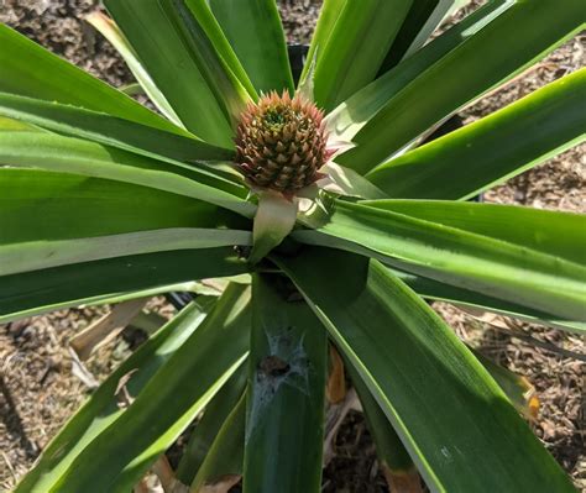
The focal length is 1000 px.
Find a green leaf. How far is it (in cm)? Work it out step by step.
Position in the image: (212, 426)
Opposite edges: (181, 481), (245, 367)
Apparent size = sqrt((245 - 181)^2 + (481 - 367)^2) = 131 px
Actual size ≈ 12.0 cm
Depth = focal length * actual size / apparent size = 1000 * 12.0 / 131 = 91.6 cm
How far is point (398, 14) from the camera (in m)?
0.787
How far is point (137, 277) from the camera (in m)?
0.755
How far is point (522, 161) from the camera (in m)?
0.759
